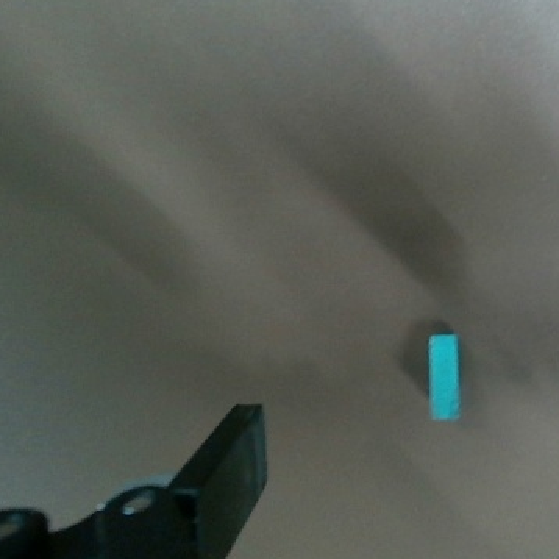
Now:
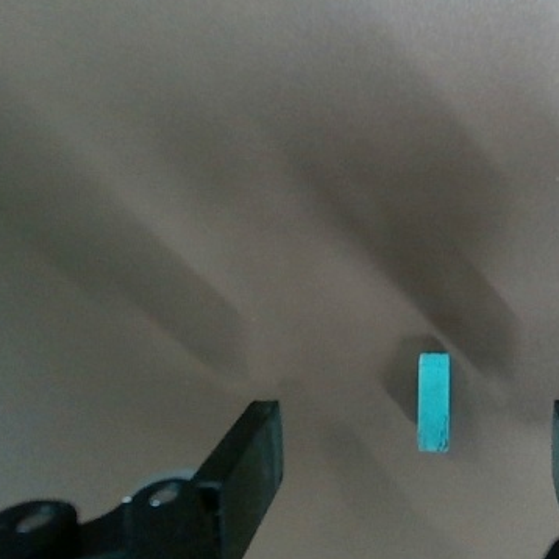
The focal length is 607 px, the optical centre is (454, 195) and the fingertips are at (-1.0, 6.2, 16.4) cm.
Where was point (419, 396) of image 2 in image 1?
[431, 372]
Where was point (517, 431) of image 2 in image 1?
[520, 401]
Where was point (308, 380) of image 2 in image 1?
[317, 352]
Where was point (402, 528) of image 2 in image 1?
[415, 492]
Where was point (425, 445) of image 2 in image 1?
[437, 414]
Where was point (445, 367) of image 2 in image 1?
[453, 346]
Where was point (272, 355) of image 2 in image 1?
[281, 329]
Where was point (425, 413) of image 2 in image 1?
[436, 386]
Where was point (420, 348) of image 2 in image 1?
[430, 330]
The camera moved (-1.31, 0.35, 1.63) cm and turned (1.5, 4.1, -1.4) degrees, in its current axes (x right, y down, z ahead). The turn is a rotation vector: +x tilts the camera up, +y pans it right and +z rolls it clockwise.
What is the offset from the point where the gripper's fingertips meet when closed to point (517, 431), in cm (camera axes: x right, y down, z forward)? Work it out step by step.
In image 1: (520, 401)
Lens distortion: small
Corrected for the turn = (520, 401) rotated by (-1.5, -4.1, 1.4) degrees = (471, 419)
Disparity in x = 471 - 517 = -46 px
Pixels from centre = 471 - 454 = 17 px
Depth = (focal length * move right - pixels from centre * move ahead) / disparity = (607 * (-1.31) - 17 * 1.63) / (-46) = (-795.17 - 27.71) / (-46) = -822.88 / (-46) = 17.9 cm
Right of the camera = (x - centre x) * depth / focal length = (517 - 454) * 17.9 / 607 = 1.9 cm
Down from the camera = (y - centre y) * depth / focal length = (431 - 195) * 17.9 / 607 = 7.0 cm
From the fingertips = (right, down, depth) - fingertips = (1.9, 7.0, 17.9) - (-1.0, 6.2, 16.4) = (2.9, 0.8, 1.5) cm
Would closing now pinch that exact spot? maybe
